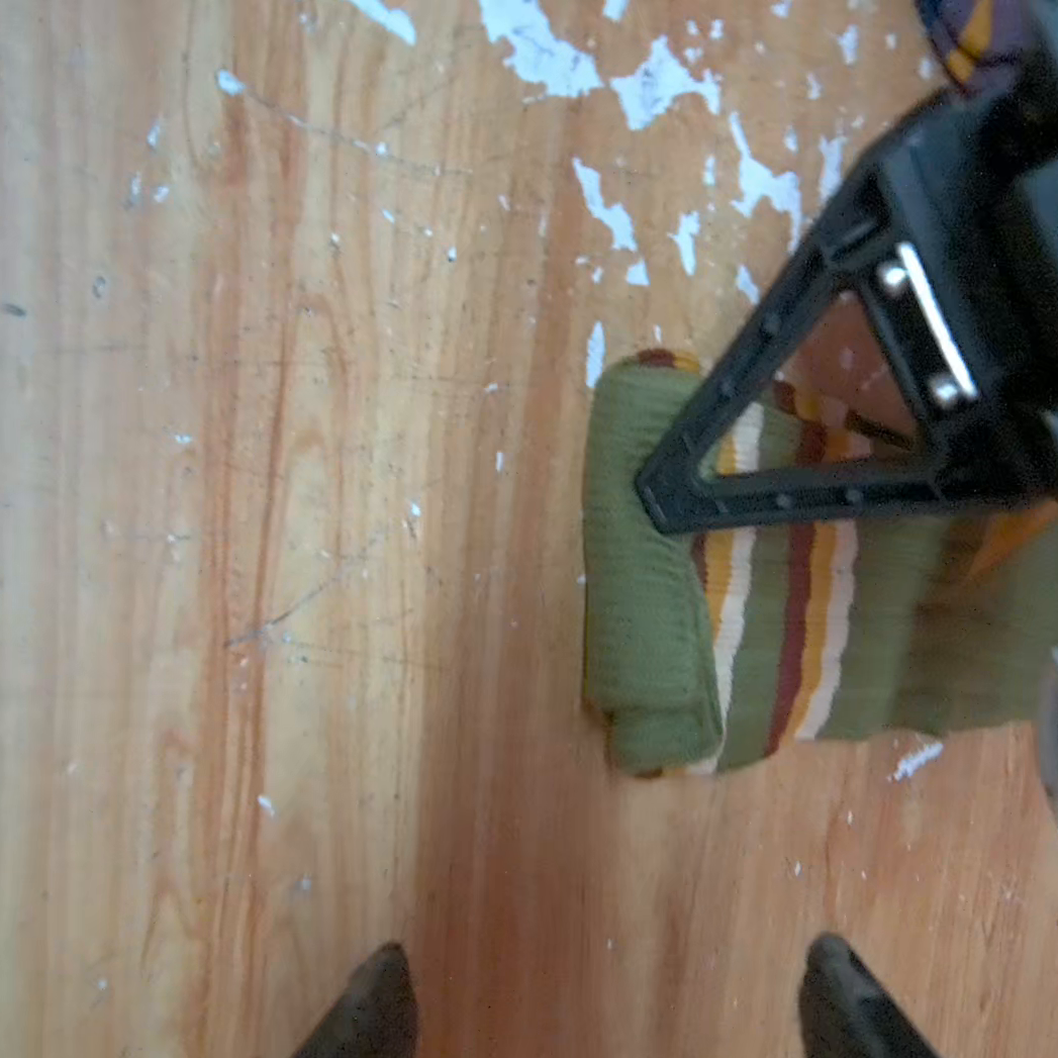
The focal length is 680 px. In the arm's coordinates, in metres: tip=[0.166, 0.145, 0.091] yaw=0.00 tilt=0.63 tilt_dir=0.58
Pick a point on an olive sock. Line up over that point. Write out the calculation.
Olive sock: pixel (777, 632)
Going straight down, the gripper lands at: (436, 775)
Offset right in the image ≈ 0.099 m
Offset up in the image ≈ 0.023 m
Image right, in the arm's axes = (cos(yaw), sin(yaw)) = (cos(0.00), sin(0.00)) = (1.000, 0.000)
Image up, in the arm's axes = (-sin(yaw), cos(yaw)) = (0.000, 1.000)
Move = offset right × image right + offset up × image up = 0.099 × (1.000, 0.000) + 0.023 × (0.000, 1.000) = (0.099, 0.023) m
New position = tip + move = (0.166, 0.145) + (0.099, 0.023) = (0.265, 0.168) m
Distance to move = √(0.099² + 0.023²) = 0.102 m
Already lined up (within 0.02 m)? 0.102 ≥ 0.02, so no
